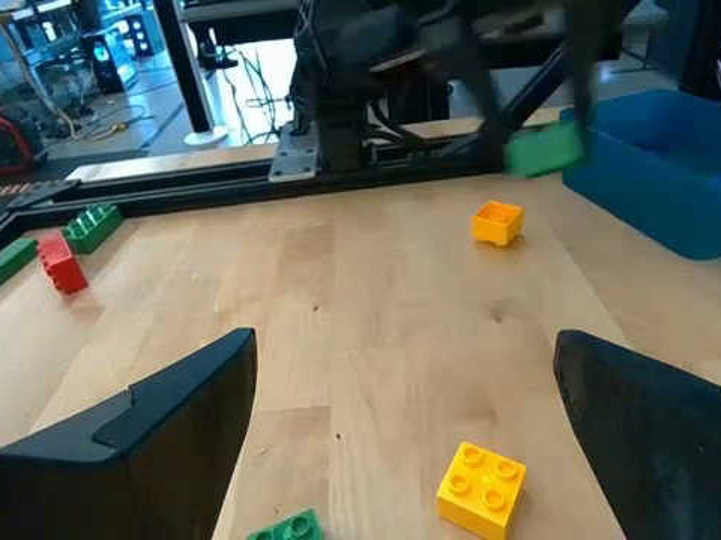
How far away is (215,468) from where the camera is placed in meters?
0.086

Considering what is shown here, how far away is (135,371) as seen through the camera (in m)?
0.331

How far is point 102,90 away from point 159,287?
481.6cm

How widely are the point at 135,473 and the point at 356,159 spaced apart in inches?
18.46

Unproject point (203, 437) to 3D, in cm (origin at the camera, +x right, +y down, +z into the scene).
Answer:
(-2.6, 2.8, 8.0)

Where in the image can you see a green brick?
[283, 527]

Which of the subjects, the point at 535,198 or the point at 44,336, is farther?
the point at 535,198

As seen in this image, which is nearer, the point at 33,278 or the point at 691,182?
the point at 691,182

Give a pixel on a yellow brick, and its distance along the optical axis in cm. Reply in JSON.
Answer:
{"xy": [481, 483], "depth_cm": 21.7}

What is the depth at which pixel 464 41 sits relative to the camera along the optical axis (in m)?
0.248

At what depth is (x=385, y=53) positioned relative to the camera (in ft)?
0.911

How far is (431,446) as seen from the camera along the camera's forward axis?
257 mm

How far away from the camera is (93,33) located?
4.275 metres

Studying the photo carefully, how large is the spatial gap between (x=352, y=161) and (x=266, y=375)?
0.890 feet

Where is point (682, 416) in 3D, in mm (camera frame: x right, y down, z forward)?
(46, 21, 69)

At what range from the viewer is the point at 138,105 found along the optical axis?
13.488ft

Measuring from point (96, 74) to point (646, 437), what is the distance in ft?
16.988

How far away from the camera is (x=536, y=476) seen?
23.6 centimetres

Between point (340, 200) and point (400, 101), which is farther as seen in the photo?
point (400, 101)
